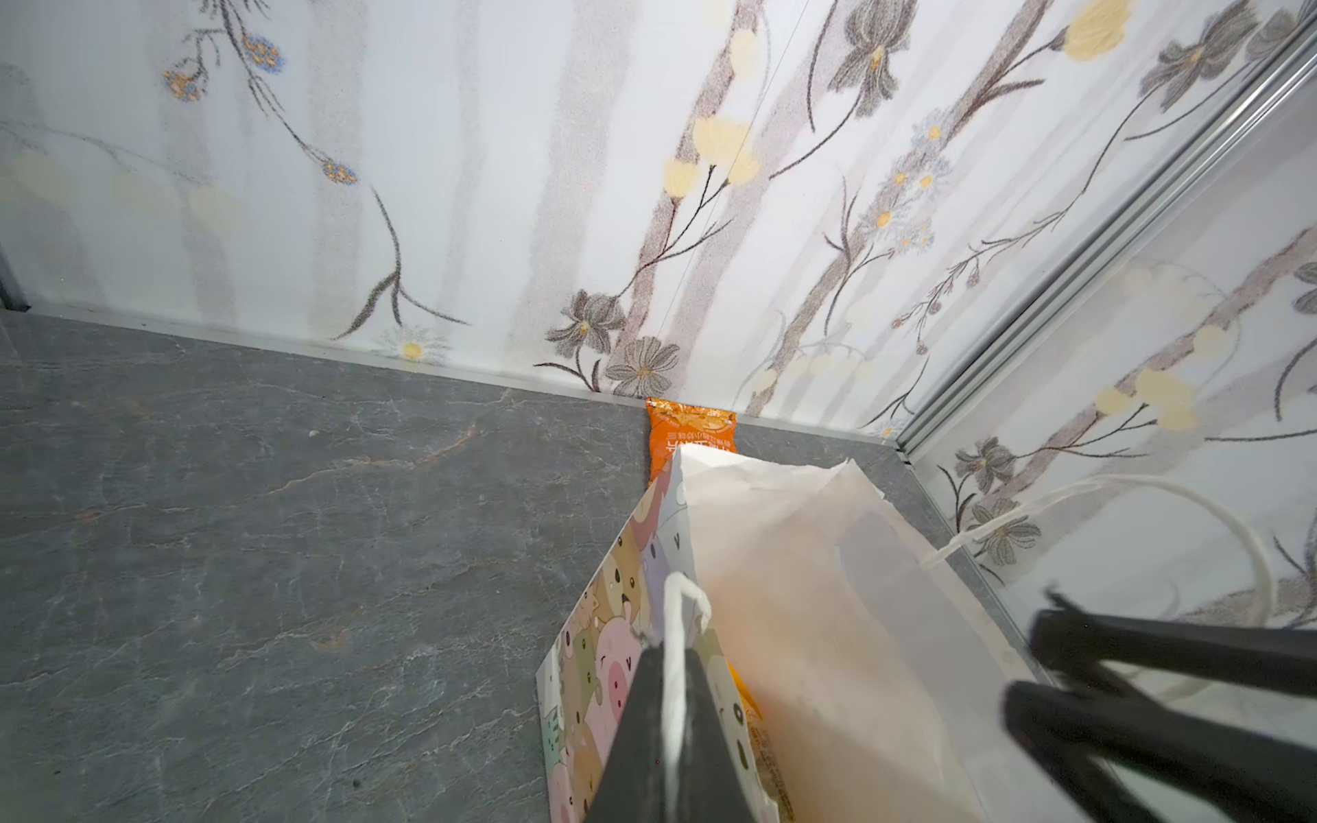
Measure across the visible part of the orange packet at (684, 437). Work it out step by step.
Actual size: about 11.5 cm
Opposite edges: (649, 440), (733, 435)
Size in pixels = sqrt((733 - 649)^2 + (440 - 435)^2) = 84 px
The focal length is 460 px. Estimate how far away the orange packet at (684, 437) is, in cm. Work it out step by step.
Distance = focal length * actual size / size in pixels = 460 * 11.5 / 84 = 63.0 cm
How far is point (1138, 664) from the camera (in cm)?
11.4
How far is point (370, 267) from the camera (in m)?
0.467
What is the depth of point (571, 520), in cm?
46.8
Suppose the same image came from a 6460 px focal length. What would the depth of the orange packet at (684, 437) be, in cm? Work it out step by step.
Distance = focal length * actual size / size in pixels = 6460 * 11.5 / 84 = 884.4 cm
